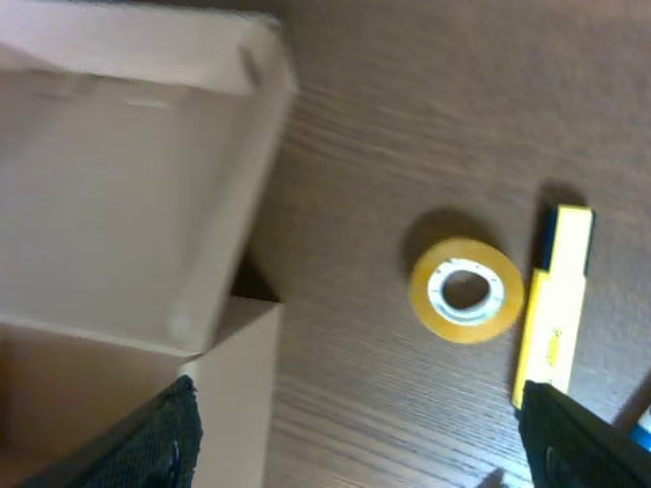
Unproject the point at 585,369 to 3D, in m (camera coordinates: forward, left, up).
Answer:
(0.226, -0.141, -0.068)

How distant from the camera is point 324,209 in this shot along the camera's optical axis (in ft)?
0.825

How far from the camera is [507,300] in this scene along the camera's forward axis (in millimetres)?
216

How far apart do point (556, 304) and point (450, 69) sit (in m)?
0.134

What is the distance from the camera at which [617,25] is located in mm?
206

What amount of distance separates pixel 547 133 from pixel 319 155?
0.122 metres

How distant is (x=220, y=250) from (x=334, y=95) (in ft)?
0.370

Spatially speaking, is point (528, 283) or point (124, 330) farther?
point (528, 283)

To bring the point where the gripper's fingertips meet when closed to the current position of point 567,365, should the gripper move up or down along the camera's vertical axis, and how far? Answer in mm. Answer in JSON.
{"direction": "down", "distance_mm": 28}

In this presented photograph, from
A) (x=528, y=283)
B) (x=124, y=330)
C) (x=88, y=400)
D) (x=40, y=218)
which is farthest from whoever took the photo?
(x=88, y=400)

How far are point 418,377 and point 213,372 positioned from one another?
119mm

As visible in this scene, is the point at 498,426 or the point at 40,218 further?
the point at 498,426

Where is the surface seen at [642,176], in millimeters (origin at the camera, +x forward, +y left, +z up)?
(210, -162, 34)

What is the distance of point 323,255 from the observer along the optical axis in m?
0.254

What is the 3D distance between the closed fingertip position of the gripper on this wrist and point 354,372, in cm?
16.8

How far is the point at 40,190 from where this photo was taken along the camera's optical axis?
21.6 cm

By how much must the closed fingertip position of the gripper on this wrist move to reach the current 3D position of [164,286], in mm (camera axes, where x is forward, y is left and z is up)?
(89, 72, 17)

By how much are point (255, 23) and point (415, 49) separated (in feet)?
0.289

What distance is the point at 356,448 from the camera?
262 millimetres

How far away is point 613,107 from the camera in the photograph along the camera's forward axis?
21.0 cm

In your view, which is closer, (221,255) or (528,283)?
(221,255)

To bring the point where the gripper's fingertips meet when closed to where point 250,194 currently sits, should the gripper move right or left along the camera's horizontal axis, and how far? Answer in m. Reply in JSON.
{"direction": "left", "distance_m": 0.042}

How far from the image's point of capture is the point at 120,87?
241 mm

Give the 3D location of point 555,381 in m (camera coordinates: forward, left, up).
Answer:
(0.218, -0.119, -0.071)

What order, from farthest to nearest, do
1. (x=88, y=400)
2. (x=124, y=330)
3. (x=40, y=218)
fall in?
(x=88, y=400) → (x=40, y=218) → (x=124, y=330)

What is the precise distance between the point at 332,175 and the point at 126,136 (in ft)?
0.347

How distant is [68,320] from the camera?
0.598 feet
